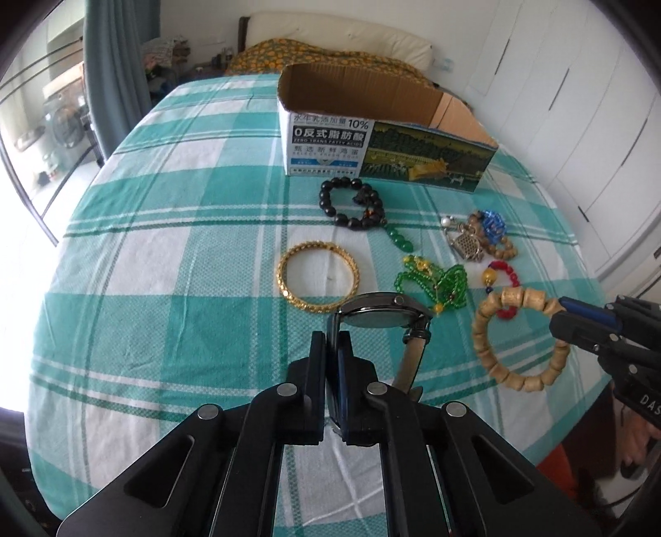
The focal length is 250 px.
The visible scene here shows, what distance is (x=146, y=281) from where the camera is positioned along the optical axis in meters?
0.179

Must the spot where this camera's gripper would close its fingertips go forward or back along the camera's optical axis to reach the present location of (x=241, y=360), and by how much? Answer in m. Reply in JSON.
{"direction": "forward", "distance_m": 0.032}

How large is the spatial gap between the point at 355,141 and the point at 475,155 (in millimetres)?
160

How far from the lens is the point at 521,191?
375mm

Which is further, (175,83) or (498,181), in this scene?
(175,83)

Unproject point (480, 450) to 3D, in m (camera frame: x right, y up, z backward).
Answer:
(0.042, -0.049, -0.049)

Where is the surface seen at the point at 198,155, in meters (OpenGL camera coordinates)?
(-0.172, 0.157, -0.281)

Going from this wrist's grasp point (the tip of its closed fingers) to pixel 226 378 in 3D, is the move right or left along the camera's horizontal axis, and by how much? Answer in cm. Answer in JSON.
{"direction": "left", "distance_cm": 6.9}

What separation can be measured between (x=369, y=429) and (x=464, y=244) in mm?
234

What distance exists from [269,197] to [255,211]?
0.025 meters

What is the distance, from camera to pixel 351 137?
0.240 metres

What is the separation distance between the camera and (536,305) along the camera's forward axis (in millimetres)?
125

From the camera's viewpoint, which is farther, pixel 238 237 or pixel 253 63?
pixel 253 63

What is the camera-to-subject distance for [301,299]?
194 mm

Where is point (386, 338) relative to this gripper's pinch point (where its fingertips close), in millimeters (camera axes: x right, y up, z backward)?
(45, -15, -57)

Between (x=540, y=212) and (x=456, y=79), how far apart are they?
2736 mm

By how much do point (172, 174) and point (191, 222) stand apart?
99 millimetres

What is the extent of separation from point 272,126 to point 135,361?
0.358 metres

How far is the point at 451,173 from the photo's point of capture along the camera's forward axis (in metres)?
0.291

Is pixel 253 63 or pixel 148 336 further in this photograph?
pixel 253 63

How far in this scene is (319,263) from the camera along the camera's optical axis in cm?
21.6

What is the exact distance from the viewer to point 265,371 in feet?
0.528

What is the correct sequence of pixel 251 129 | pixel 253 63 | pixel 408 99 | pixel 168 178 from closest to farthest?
pixel 168 178 → pixel 251 129 → pixel 408 99 → pixel 253 63

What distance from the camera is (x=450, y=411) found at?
0.203 ft

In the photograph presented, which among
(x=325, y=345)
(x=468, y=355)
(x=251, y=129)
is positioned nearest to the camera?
(x=325, y=345)

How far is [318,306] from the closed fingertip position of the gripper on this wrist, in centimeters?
5.9

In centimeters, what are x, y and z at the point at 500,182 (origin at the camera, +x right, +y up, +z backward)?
(31.6, 16.8, -36.9)
